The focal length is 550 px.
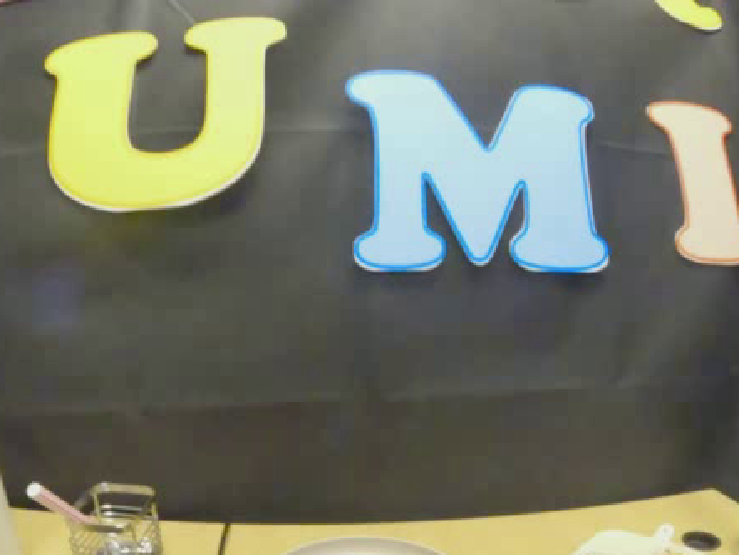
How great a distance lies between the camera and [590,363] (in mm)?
723

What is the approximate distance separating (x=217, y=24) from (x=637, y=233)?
692 mm

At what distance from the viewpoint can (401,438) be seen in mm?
697

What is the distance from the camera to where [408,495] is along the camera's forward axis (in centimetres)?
69.5

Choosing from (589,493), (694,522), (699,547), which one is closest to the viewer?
(699,547)

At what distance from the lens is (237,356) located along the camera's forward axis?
0.68 m

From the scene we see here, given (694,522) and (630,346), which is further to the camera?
(630,346)

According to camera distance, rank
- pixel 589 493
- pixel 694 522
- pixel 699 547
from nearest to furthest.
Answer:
pixel 699 547
pixel 694 522
pixel 589 493

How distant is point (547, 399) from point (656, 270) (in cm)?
28.3

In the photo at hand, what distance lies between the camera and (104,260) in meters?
0.65

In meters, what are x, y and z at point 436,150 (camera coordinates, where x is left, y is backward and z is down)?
(-0.093, -0.711, -0.199)

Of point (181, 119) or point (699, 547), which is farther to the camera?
point (181, 119)

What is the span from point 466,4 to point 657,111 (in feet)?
1.15

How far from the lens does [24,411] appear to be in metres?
0.62

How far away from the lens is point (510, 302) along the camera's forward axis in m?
0.71

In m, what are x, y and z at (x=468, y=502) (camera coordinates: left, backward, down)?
(-0.152, -0.702, 0.360)

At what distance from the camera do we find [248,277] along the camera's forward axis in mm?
679

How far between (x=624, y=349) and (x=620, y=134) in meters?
0.37

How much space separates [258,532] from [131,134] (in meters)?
0.63

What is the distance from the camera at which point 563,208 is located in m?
0.73

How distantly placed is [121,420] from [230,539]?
0.785 ft

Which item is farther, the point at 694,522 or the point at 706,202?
the point at 706,202

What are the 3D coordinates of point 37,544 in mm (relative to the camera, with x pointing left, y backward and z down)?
(422, -504, 370)
